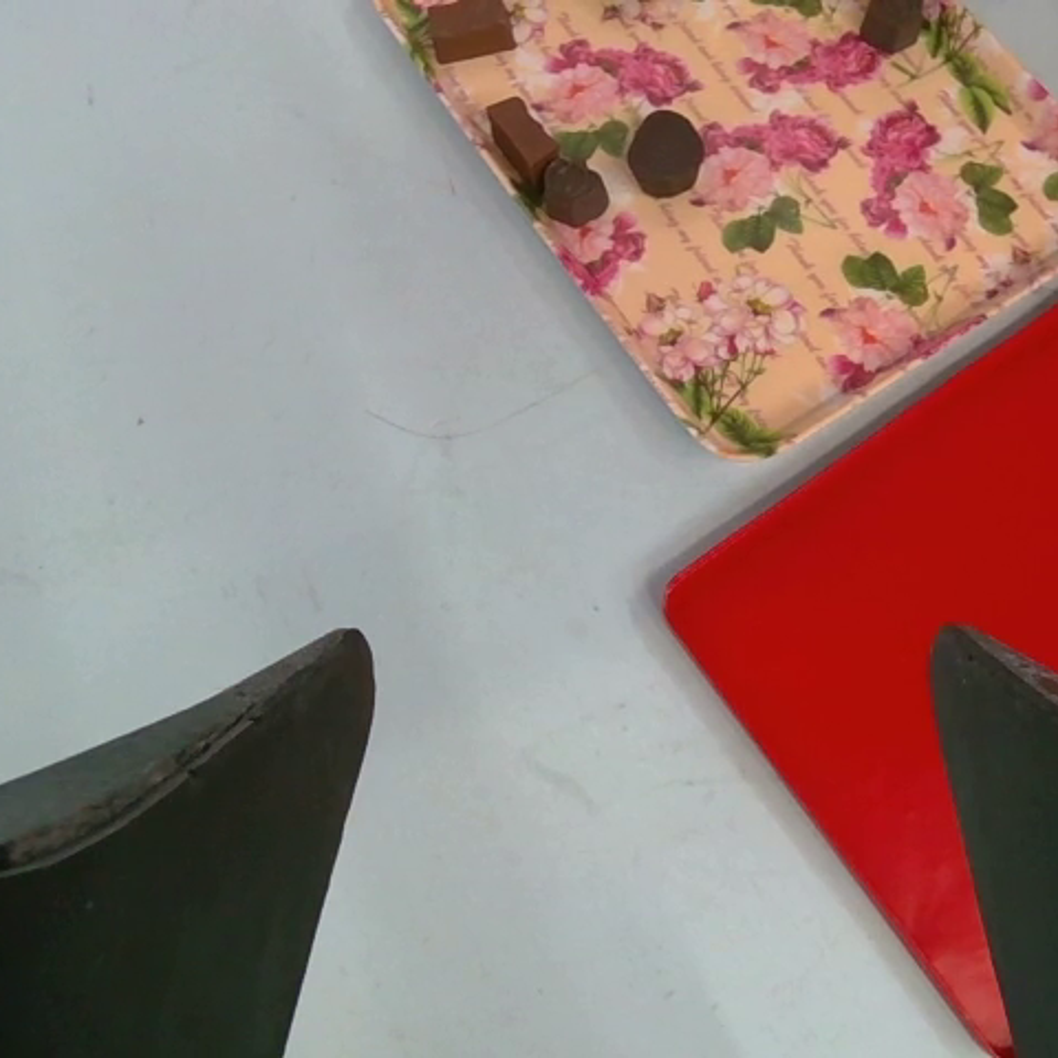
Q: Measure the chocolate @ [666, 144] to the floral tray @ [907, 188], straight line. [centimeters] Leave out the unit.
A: 10.4
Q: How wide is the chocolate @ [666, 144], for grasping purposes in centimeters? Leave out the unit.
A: 3.0
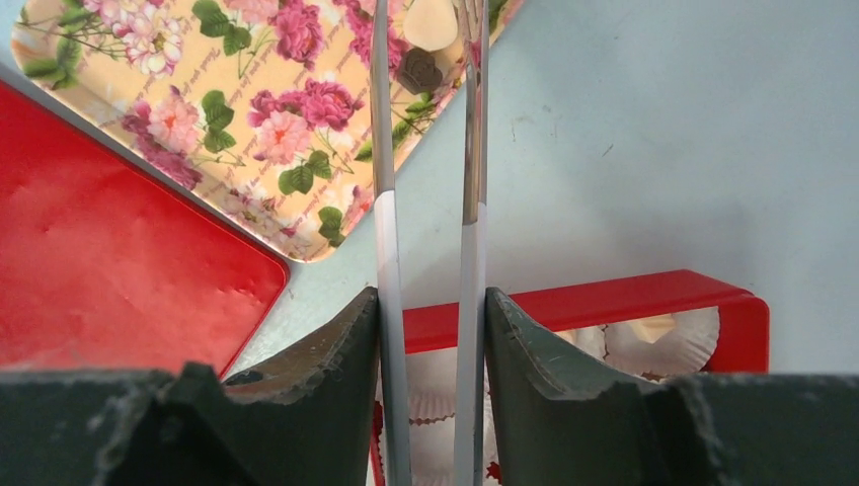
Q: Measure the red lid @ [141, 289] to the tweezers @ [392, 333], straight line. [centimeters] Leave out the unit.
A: 23.2
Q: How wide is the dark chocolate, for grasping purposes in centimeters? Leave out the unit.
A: 2.6
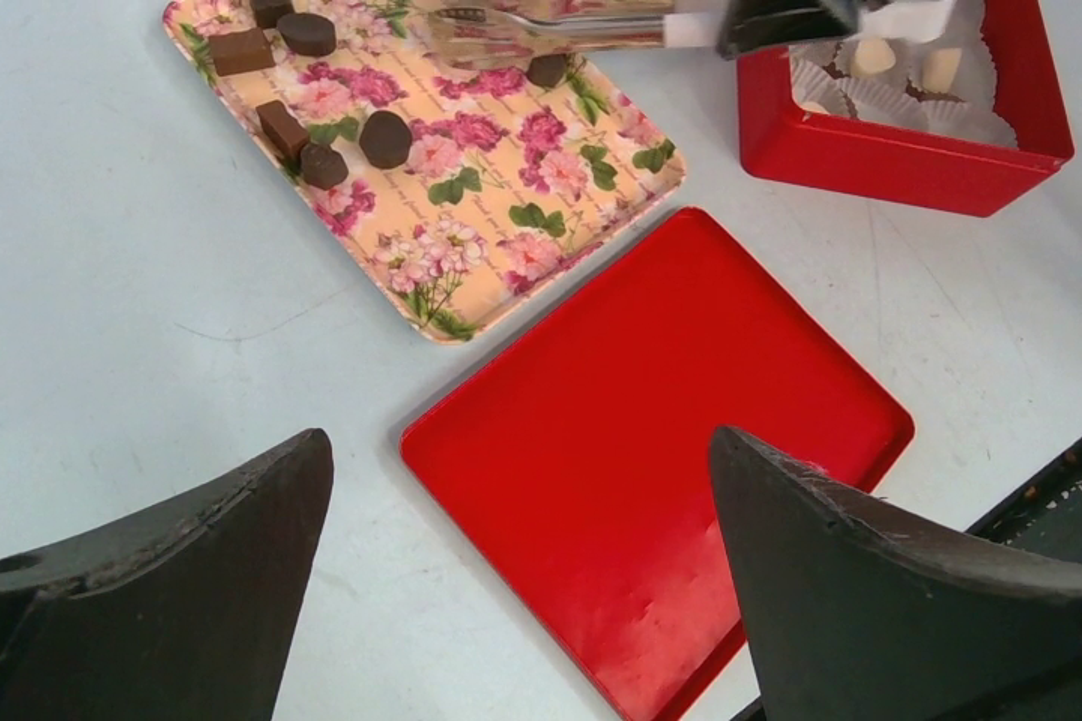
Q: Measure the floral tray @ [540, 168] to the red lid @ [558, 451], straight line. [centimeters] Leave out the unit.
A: 18.4
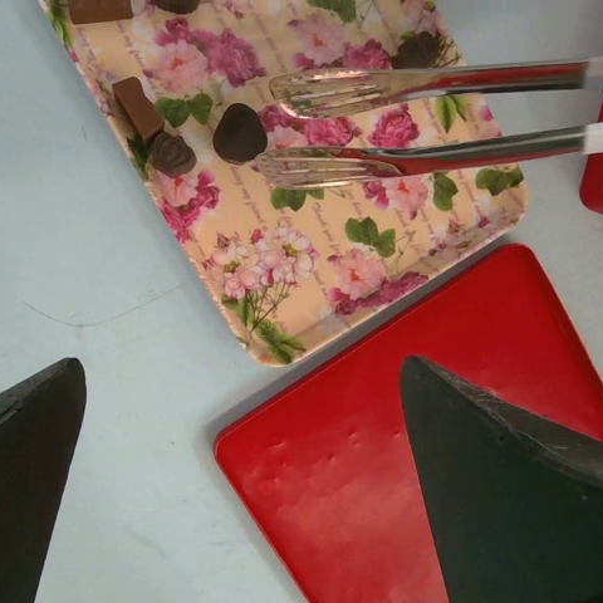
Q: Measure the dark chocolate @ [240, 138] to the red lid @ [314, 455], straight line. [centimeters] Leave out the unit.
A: 20.1
